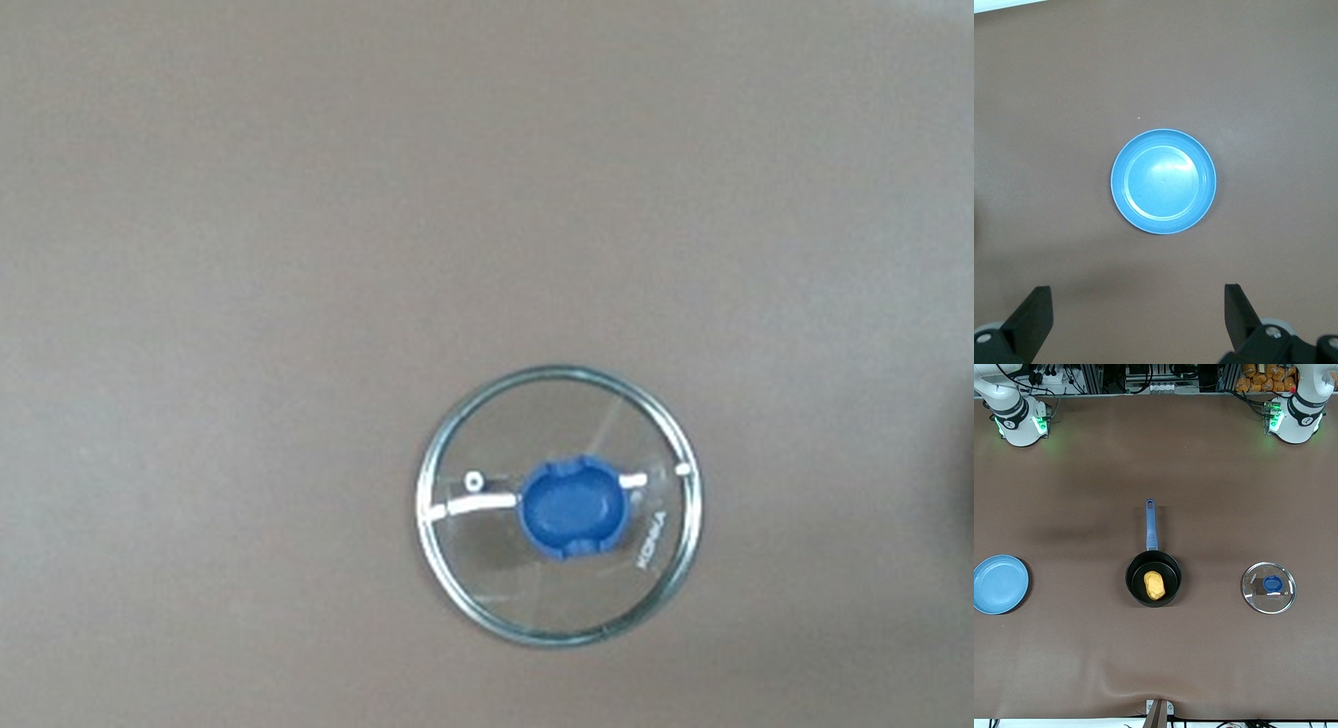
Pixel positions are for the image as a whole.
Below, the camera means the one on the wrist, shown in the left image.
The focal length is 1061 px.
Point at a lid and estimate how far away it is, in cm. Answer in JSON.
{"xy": [557, 505], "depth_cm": 60.0}
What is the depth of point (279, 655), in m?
0.651
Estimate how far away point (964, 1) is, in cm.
65.7
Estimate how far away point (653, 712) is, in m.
0.650
